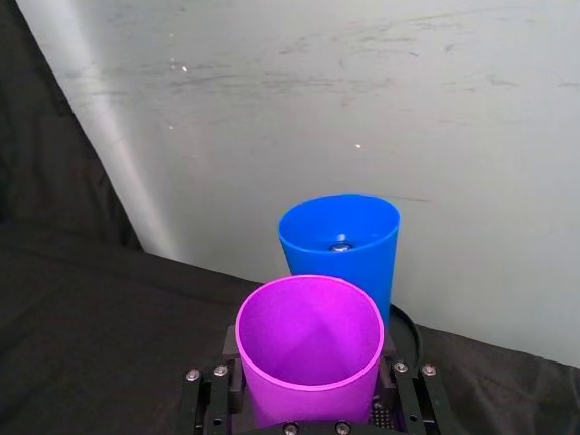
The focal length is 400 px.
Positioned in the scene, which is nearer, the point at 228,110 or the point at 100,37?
the point at 228,110

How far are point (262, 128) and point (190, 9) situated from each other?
0.227 m

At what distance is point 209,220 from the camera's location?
0.925 metres

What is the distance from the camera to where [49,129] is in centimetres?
77.5

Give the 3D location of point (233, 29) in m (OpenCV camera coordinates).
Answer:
(-0.091, -0.301, 0.624)

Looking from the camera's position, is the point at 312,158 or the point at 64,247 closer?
the point at 64,247

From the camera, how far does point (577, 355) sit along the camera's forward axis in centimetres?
66.5

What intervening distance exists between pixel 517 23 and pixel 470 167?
0.623ft

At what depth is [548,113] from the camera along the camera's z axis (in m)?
0.488

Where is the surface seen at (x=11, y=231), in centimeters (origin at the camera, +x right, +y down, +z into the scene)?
(-48.7, 2.4, 67.4)

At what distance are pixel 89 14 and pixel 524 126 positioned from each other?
783 mm

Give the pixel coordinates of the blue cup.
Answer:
(342, 242)

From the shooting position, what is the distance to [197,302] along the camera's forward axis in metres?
0.438

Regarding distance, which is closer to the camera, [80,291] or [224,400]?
[224,400]

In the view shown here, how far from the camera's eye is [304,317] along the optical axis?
0.160 meters

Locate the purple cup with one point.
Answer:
(308, 342)

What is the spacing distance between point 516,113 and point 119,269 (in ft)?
1.807

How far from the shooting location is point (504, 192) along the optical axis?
56.6 centimetres

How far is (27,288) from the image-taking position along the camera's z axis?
51.7 cm
